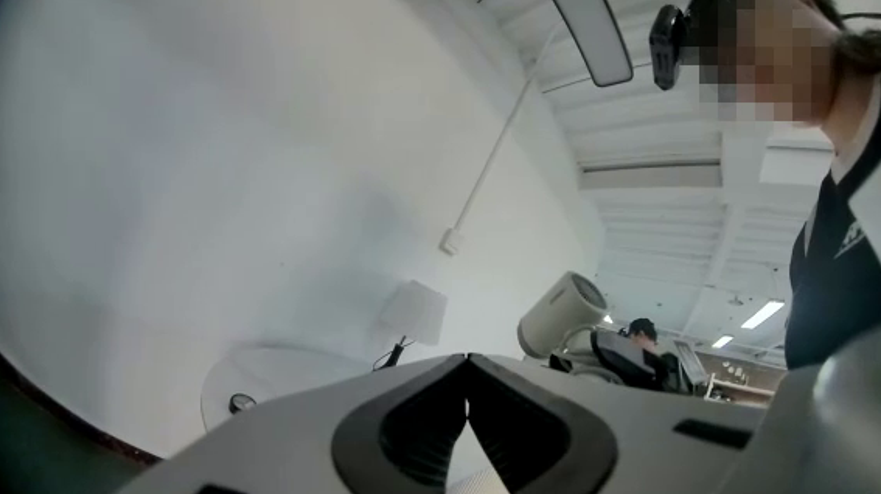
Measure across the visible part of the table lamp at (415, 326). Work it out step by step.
True span ≈ 20.2 cm
Edge pixels: (380, 319), (440, 331)
Apparent span = √((440 − 380)² + (331 − 319)²) = 61 px
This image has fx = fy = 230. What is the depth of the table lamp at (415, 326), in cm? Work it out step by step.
Depth = focal length × true span / apparent span = 230 × 20.2 / 61 = 76.2 cm
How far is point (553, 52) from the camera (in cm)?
117.8
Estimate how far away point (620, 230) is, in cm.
237.9
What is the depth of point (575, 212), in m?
1.90
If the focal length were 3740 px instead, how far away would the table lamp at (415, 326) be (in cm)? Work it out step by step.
Depth = focal length × true span / apparent span = 3740 × 20.2 / 61 = 1238.5 cm
